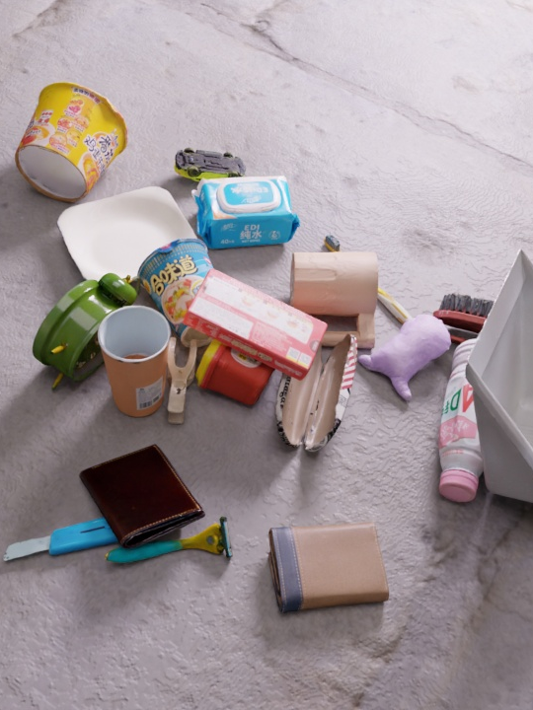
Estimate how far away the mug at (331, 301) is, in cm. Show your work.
Edges: (333, 251), (333, 347)
True span ≈ 12.0 cm
Apparent span = 347 - 251 = 96 px
Focal length ≈ 910 px
Distance = focal length · true span / apparent span = 910 · 12.0 / 96 = 113.8 cm
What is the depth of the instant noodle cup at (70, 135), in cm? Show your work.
Edges: (96, 92), (51, 198)
True span ≈ 15.9 cm
Apparent span = √((96 - 51)² + (198 - 92)²) = 115 px
Distance = focal length · true span / apparent span = 910 · 15.9 / 115 = 125.8 cm
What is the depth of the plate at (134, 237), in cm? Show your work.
Edges: (67, 250), (187, 220)
True span ≈ 16.4 cm
Apparent span = √((187 - 67)² + (250 - 220)²) = 124 px
Distance = focal length · true span / apparent span = 910 · 16.4 / 124 = 120.4 cm
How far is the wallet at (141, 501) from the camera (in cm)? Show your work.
Edges: (119, 456), (166, 534)
True span ≈ 9.7 cm
Apparent span = √((166 - 119)² + (534 - 456)²) = 91 px
Distance = focal length · true span / apparent span = 910 · 9.7 / 91 = 97.0 cm
